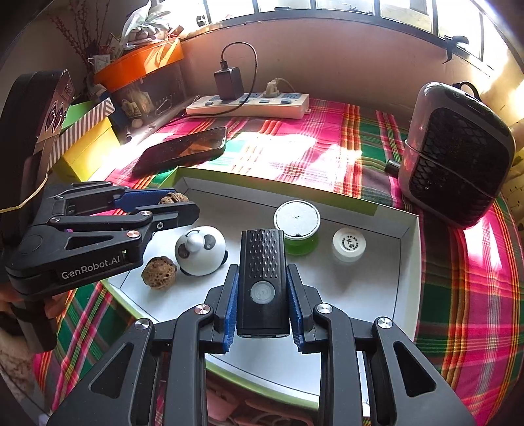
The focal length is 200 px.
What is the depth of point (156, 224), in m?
0.12
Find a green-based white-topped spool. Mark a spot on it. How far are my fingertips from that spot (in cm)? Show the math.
Where the fingertips would meet: pixel (261, 275), depth ≈ 12.9 cm
Green-based white-topped spool: pixel (297, 226), depth ≈ 13.9 cm
Ahead = object depth − fingertip depth = 13.9 − 12.9 = 1.0 cm
Right of the fingertips ≈ 2.5 cm
Down from the fingertips ≈ -3.2 cm
Total distance = √(ahead² + right² + down²) = √(1.0² + 2.5² + (-3.2)²) = 4.2 cm
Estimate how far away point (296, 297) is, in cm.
8.7
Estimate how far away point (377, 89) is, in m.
0.32
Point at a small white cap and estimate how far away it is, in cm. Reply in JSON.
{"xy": [349, 244], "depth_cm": 13.8}
